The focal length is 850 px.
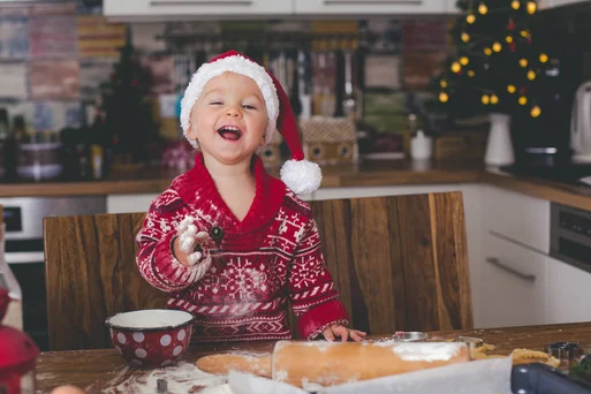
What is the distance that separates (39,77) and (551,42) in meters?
1.89

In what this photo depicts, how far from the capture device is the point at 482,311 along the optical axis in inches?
107

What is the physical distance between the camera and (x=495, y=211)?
263 cm

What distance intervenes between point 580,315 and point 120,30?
1.92 metres

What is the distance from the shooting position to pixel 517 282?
2.50 metres

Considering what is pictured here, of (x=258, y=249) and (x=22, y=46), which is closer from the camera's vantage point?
(x=258, y=249)

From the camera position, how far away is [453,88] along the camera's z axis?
113 inches

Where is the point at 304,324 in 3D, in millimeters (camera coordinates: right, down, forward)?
(15, 201, 1335)

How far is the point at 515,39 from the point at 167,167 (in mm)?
1252

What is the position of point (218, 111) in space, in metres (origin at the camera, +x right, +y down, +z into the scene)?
(-0.12, -0.13, 1.30)

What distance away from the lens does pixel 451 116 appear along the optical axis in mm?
3244

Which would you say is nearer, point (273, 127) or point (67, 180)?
point (273, 127)

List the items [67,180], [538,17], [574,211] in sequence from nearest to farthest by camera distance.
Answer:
[574,211]
[67,180]
[538,17]

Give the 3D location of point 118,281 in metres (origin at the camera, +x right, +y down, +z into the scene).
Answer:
(-0.30, 0.14, 1.42)

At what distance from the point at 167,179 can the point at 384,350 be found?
1739 millimetres

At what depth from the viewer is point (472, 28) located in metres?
2.77

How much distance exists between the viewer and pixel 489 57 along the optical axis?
275 centimetres

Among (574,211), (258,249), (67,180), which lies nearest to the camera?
(258,249)

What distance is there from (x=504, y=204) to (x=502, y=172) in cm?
11

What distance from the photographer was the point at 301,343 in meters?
0.94

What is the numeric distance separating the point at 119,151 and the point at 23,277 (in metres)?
0.63

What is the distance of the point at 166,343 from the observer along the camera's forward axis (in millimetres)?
989

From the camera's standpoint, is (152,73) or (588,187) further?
(152,73)
